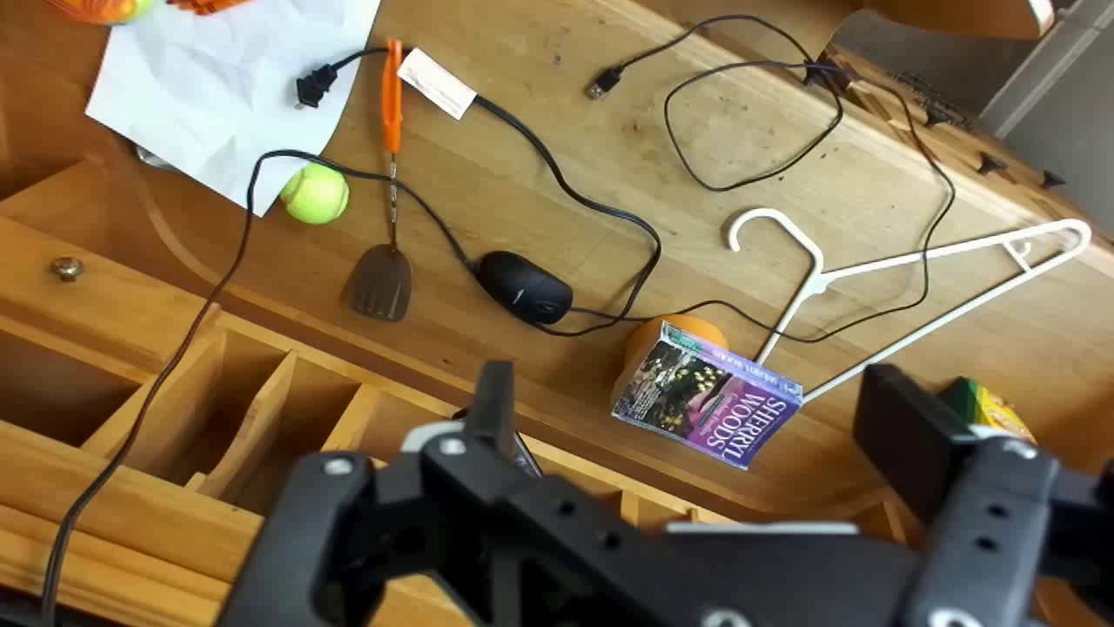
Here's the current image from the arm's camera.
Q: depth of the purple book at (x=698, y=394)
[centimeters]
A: 66.1
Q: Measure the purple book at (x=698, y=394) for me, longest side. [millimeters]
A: 175
